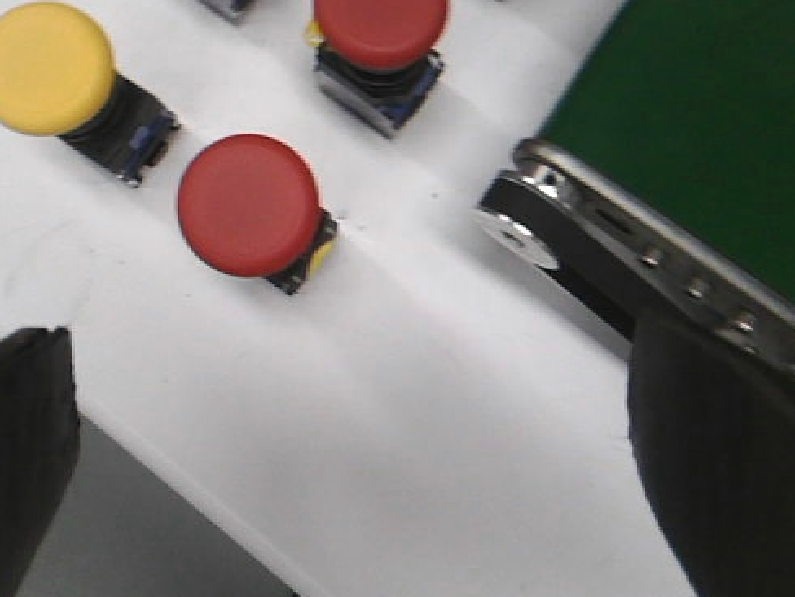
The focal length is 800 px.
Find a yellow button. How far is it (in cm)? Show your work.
Position in the image: (44, 61)
Opposite edges: (44, 2), (44, 134)
Size in pixels = 134 − 2 = 132 px
Real size ≈ 3.7 cm
Depth = focal length × real size / size in pixels = 800 × 3.7 / 132 = 22.4 cm
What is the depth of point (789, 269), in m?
0.208
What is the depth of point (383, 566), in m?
0.261
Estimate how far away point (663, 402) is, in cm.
9.6
